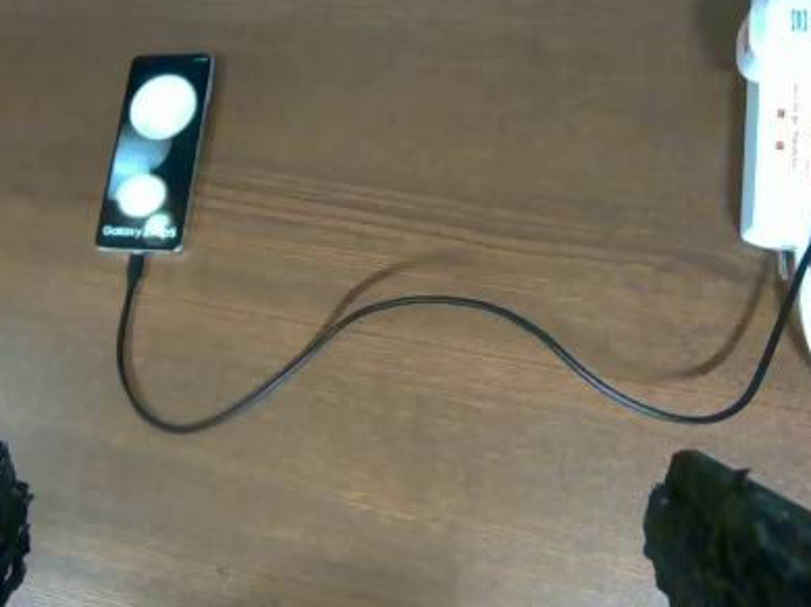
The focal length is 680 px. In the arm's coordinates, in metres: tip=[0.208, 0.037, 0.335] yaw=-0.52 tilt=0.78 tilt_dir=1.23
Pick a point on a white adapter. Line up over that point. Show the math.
White adapter: pixel (803, 53)
Going straight down, the gripper lands at: (441, 470)
Offset right in the image ≈ 0.228 m
Offset up in the image ≈ 0.239 m
Image right, in the arm's axes = (cos(yaw), sin(yaw)) = (cos(-0.52), sin(-0.52)) = (0.868, -0.497)
Image up, in the arm's axes = (-sin(yaw), cos(yaw)) = (0.497, 0.868)
Move = offset right × image right + offset up × image up = 0.228 × (0.868, -0.497) + 0.239 × (0.497, 0.868) = (0.317, 0.094) m
New position = tip + move = (0.208, 0.037) + (0.317, 0.094) = (0.525, 0.131) m
Distance to move = √(0.317² + 0.094²) = 0.331 m
Lined up already (within 0.02 m)? 0.331 ≥ 0.02, so no
